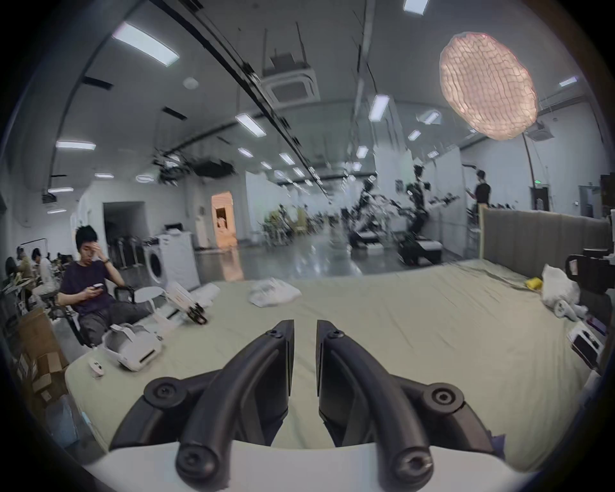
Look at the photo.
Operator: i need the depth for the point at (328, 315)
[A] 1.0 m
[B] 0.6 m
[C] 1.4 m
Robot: [B]
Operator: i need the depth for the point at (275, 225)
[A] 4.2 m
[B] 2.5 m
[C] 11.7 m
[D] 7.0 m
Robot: [D]
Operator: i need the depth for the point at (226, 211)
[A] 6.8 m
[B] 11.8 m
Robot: [A]
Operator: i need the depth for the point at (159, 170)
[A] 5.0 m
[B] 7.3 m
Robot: [A]
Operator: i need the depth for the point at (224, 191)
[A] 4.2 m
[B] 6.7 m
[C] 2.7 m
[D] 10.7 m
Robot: [B]
